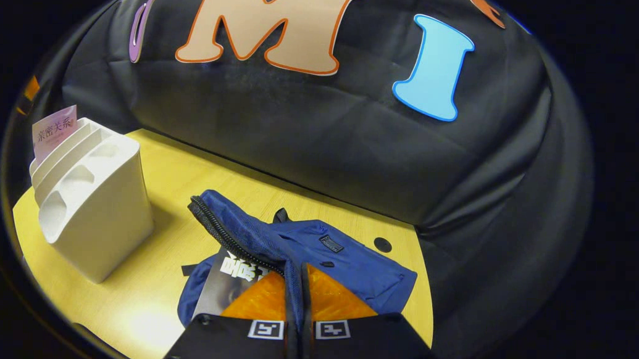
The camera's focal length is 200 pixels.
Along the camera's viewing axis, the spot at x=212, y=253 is 28.1 cm out.
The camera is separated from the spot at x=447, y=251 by 56.4 cm.
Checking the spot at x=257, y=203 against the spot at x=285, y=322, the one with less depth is the spot at x=285, y=322.
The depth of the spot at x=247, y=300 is 8.2 cm.
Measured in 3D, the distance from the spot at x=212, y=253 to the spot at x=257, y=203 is 18.5 cm.
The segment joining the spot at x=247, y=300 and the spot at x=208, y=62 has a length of 47.9 cm.
